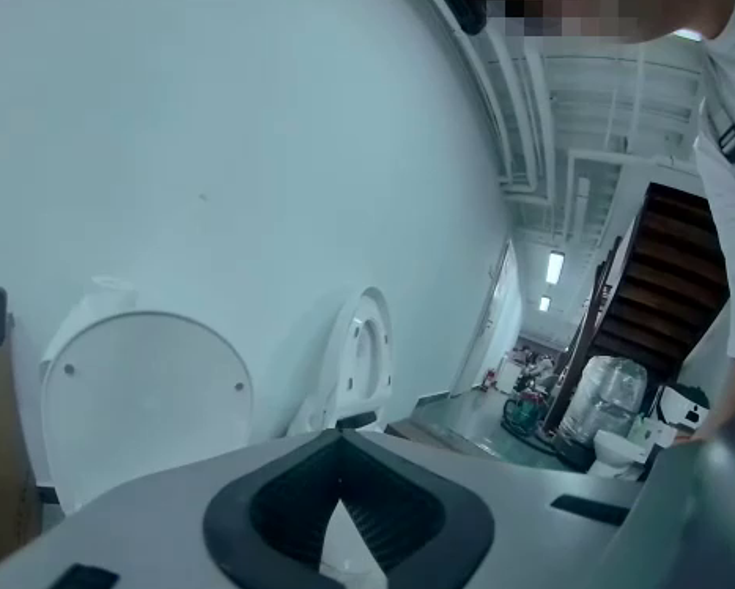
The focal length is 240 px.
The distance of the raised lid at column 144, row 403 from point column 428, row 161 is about 1411 millimeters.
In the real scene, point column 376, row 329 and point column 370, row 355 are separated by 125 millimeters, point to point.
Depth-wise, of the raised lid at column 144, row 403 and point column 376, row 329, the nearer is the raised lid at column 144, row 403.
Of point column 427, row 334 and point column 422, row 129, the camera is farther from point column 427, row 334.
